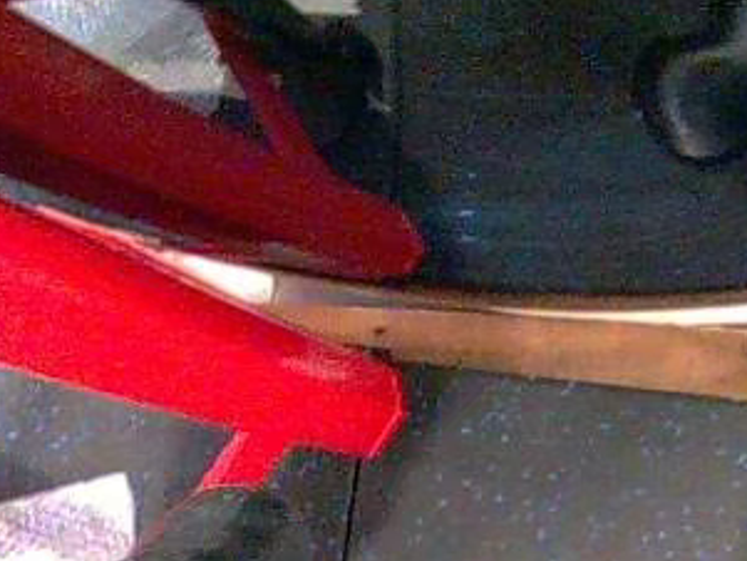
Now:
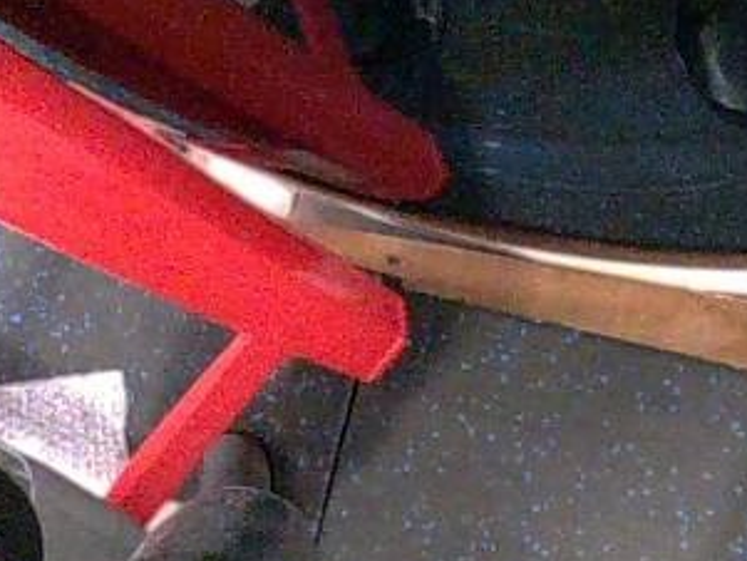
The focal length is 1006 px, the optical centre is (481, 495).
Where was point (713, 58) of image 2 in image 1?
[672, 111]
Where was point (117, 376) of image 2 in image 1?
[121, 478]
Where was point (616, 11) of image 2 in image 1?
[571, 66]
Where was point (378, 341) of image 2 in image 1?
[375, 416]
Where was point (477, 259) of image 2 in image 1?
[462, 321]
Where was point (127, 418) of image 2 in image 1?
[136, 520]
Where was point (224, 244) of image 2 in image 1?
[210, 348]
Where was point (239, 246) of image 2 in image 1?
[225, 348]
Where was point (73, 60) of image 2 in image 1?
[39, 188]
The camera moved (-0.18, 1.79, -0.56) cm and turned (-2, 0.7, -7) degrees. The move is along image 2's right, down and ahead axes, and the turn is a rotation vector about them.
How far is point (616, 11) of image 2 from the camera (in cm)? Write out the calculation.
Match in image 1: (571, 66)
Lens distortion: small
Corrected for the turn = (571, 66) rotated by (2, -0.7, 7) degrees = (614, 38)
Disparity in y = 38 - 11 = 27 px
Pixels from centre = 38 - 495 = -457 px
Depth = (focal length · move down - pixels from centre · move ahead) / disparity = (1006 · 1.79 - (-457) · (-0.56)) / 27 = (1800.74 - 255.92) / 27 = 1544.82 / 27 = 57.2 cm
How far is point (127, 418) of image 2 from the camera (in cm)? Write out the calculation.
Match in image 1: (136, 520)
Lens distortion: small
Corrected for the turn = (136, 520) rotated by (2, -0.7, 7) degrees = (124, 442)
Disparity in y = 442 - 418 = 24 px
Pixels from centre = 442 - 495 = -53 px
Depth = (focal length · move down - pixels from centre · move ahead) / disparity = (1006 · 1.79 - (-53) · (-0.56)) / 24 = (1800.74 - 29.68) / 24 = 1771.06 / 24 = 73.8 cm
